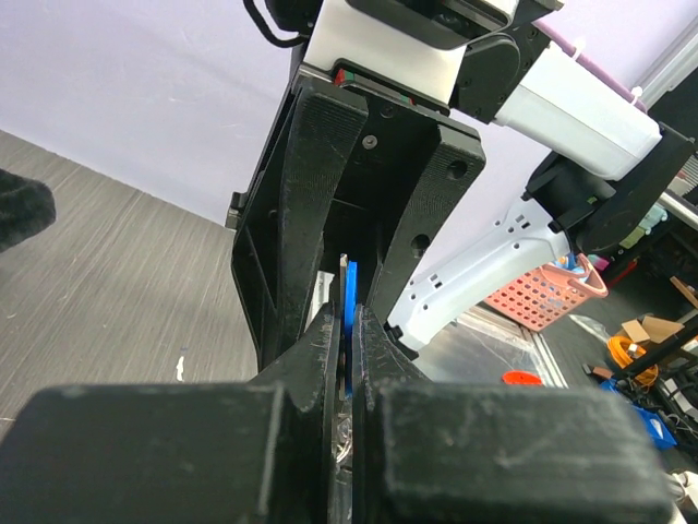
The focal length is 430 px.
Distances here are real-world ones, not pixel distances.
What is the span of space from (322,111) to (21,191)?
1.169 ft

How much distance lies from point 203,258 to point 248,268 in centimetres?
44.7

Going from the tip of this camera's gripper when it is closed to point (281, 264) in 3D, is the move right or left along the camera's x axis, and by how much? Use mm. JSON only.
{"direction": "left", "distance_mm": 22}

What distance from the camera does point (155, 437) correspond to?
3.2 cm

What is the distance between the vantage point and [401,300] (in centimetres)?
46.2

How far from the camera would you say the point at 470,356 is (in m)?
0.78

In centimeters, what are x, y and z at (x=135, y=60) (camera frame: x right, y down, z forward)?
(-29.5, -28.1, 58.5)

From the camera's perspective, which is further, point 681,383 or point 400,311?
point 681,383

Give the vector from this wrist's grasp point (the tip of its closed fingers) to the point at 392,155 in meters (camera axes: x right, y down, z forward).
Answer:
(0.019, -0.058, 0.014)

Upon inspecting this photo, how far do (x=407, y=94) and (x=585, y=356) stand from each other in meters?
3.49

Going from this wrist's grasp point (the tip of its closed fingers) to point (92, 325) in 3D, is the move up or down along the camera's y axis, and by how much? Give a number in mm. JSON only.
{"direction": "down", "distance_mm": 49}

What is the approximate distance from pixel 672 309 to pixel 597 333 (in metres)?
1.93

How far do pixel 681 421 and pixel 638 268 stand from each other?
2.48 meters

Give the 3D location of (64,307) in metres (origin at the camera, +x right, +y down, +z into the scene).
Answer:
(-0.303, 0.046, 0.451)

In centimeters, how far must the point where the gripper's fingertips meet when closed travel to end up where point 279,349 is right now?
3.3

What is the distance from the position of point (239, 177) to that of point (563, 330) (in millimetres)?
3208

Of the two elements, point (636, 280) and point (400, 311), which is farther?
point (636, 280)

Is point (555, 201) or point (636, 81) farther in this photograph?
point (636, 81)

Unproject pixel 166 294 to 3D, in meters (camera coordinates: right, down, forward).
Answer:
(-0.229, 0.038, 0.534)

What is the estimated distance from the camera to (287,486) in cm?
4.6

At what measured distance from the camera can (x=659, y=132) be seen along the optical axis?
340mm

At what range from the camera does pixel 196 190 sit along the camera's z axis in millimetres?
693

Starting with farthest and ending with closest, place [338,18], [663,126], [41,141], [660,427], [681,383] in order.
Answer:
[681,383]
[660,427]
[41,141]
[663,126]
[338,18]

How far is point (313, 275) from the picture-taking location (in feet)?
0.53

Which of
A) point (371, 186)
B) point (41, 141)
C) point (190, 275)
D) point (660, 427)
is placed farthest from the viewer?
point (660, 427)

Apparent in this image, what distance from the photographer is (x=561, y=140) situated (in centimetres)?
31.9

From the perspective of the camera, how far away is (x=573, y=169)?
0.40m
